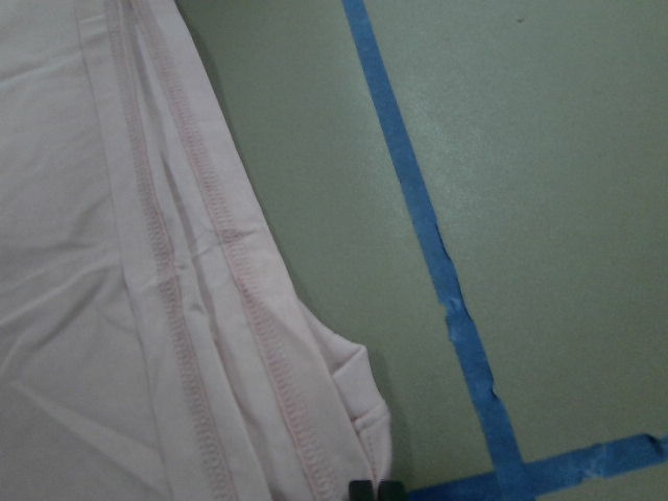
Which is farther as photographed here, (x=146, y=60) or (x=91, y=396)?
(x=146, y=60)

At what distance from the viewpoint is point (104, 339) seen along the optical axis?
0.582 feet

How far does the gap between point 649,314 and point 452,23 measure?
0.503 ft

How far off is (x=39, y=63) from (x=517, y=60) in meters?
0.223

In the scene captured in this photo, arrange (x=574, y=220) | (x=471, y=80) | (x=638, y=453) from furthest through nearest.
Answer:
(x=471, y=80)
(x=574, y=220)
(x=638, y=453)

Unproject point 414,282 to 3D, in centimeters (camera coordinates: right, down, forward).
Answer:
(3.0, 1.3, 18.2)

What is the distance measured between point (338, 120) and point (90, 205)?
0.110m

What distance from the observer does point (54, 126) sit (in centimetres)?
21.4

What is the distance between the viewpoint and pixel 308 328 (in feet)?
0.578

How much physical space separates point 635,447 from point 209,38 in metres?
0.241

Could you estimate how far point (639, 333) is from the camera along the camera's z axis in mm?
172

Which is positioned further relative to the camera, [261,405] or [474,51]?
[474,51]

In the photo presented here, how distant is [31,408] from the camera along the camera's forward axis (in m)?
0.169

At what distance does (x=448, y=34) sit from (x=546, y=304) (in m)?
0.133

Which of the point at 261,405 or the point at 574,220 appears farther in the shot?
the point at 574,220

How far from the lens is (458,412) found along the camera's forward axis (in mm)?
164

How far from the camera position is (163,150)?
207mm

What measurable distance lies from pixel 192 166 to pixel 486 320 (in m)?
0.134

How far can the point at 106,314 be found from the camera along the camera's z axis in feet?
0.594

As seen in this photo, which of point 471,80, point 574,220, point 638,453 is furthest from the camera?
point 471,80

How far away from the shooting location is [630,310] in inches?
6.90

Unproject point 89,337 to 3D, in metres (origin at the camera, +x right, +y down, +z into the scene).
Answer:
(-0.091, 0.033, 0.178)

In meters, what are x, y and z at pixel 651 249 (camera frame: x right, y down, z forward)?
(0.121, 0.000, 0.184)
